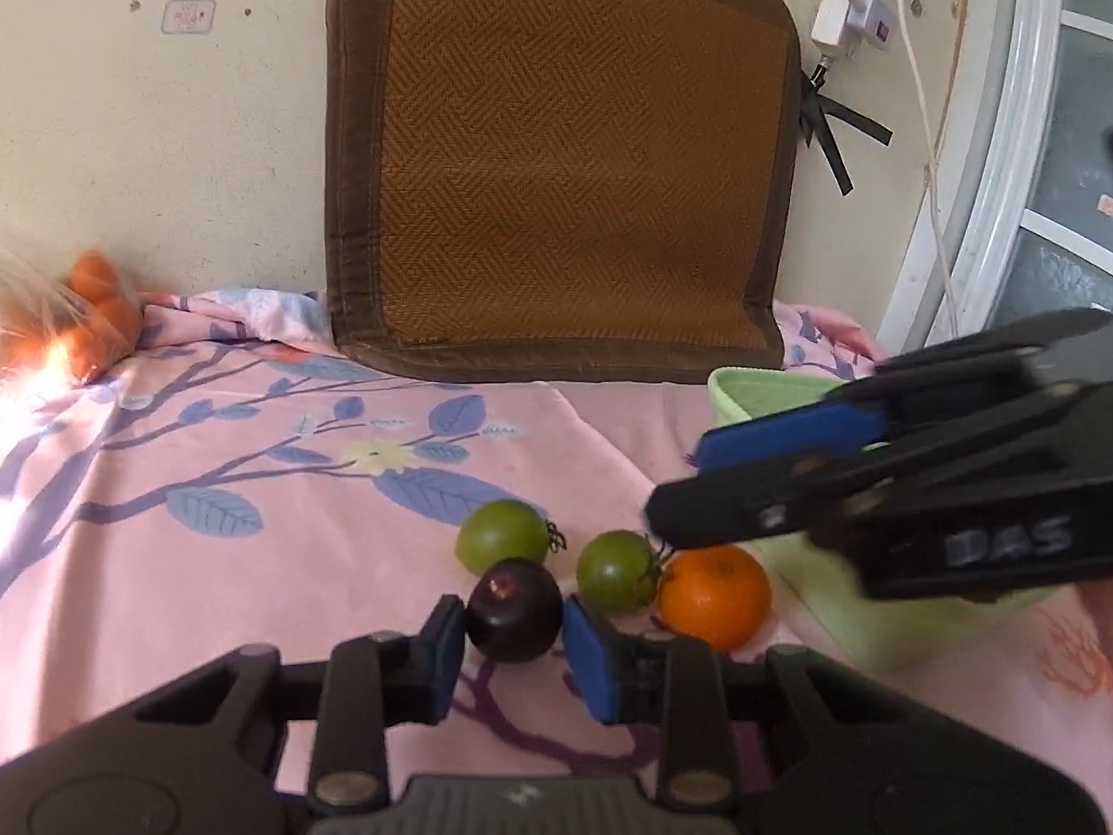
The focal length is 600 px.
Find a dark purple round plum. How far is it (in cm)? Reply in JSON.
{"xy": [515, 621], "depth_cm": 13.8}
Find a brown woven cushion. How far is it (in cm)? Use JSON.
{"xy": [557, 160], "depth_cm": 36.5}
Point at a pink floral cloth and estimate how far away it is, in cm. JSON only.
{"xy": [133, 497], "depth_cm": 18.9}
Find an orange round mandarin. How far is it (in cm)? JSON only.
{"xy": [715, 597], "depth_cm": 17.3}
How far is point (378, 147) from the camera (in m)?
0.326
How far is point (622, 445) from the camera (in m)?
0.292
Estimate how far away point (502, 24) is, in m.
0.299
